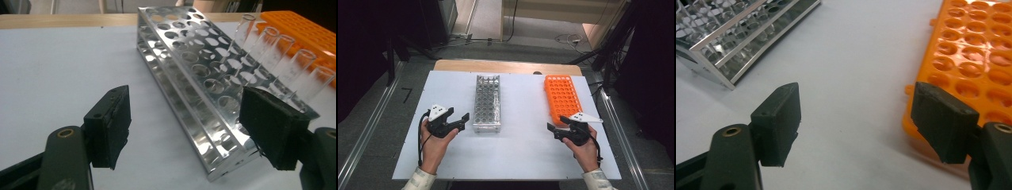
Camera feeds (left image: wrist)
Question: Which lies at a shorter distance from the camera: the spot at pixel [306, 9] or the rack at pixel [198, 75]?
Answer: The rack at pixel [198, 75].

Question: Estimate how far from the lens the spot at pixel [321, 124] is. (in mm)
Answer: About 261 mm.

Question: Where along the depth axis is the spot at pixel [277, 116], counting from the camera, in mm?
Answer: About 73 mm.

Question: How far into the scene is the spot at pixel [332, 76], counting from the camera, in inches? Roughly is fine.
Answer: About 6 in.

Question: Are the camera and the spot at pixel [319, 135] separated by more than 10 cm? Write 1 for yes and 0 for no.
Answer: 0

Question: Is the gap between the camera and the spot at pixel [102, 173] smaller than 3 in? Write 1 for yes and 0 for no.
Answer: 0

